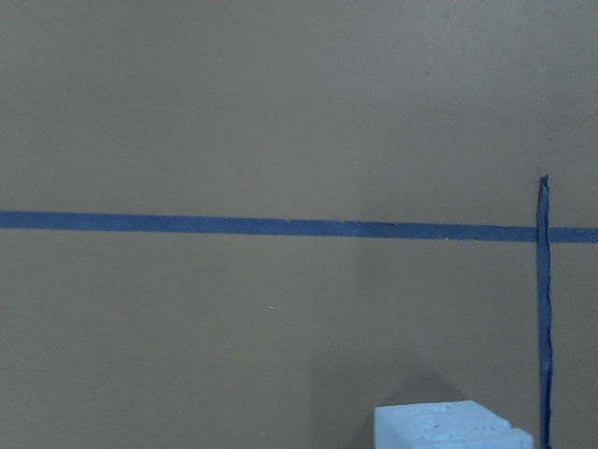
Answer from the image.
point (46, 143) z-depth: 248 millimetres
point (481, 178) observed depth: 282 millimetres
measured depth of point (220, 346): 252 millimetres
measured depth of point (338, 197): 268 millimetres
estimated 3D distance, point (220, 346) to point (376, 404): 100 millimetres
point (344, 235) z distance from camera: 267 millimetres
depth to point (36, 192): 245 millimetres
